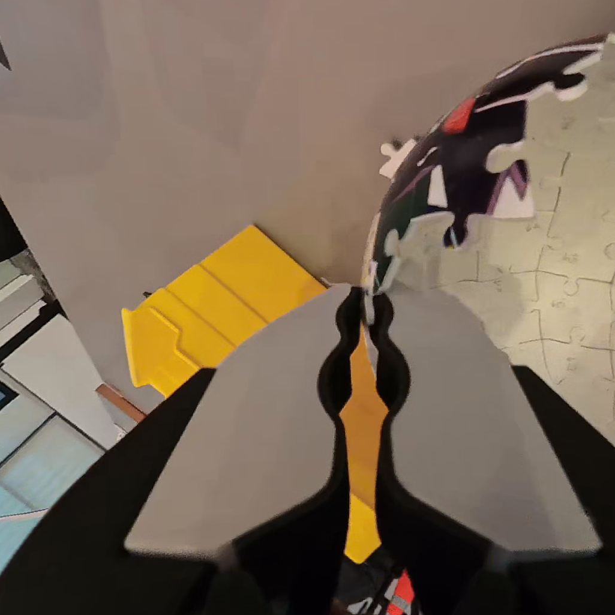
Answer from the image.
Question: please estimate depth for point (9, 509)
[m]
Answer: about 4.522 m

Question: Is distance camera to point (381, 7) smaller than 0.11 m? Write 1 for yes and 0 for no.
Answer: 0

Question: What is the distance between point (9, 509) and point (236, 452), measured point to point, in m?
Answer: about 5.428 m

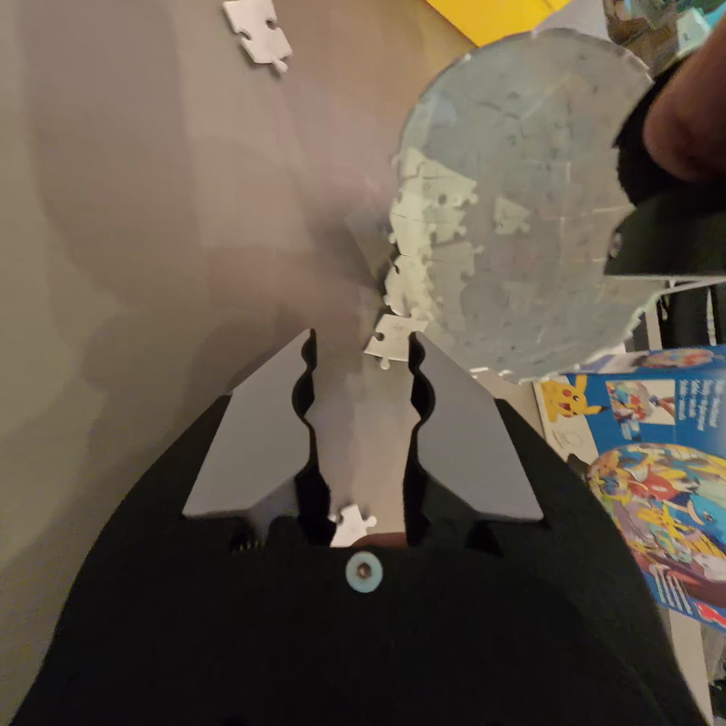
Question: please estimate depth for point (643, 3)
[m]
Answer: about 2.861 m

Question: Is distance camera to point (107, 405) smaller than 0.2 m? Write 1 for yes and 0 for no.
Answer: 1

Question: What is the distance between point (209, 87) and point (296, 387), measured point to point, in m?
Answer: about 0.148 m

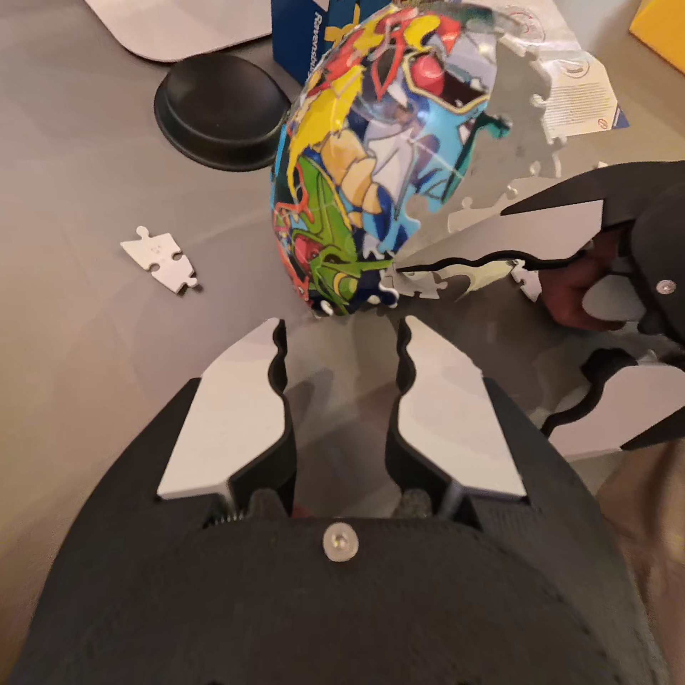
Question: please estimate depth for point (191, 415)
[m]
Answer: about 0.077 m

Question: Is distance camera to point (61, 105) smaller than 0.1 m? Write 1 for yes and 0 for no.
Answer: 0

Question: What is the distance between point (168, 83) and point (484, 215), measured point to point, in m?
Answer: about 0.229 m

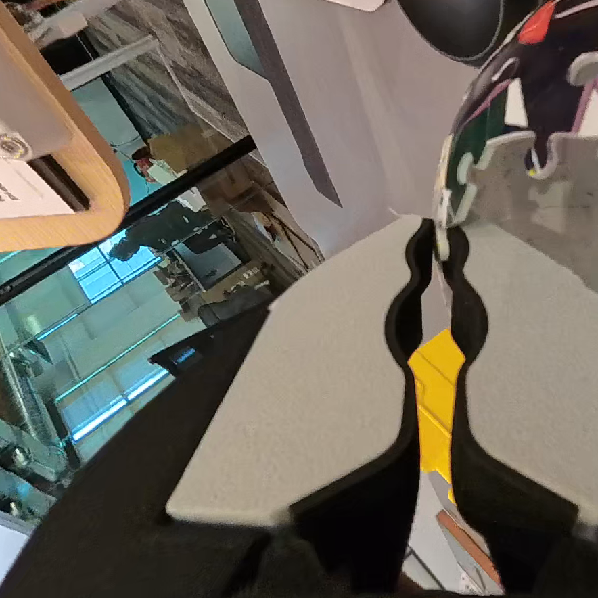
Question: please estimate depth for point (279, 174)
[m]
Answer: about 0.680 m

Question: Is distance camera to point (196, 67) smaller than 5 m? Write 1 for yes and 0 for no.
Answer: 1

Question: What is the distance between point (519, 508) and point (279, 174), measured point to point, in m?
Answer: about 0.644 m

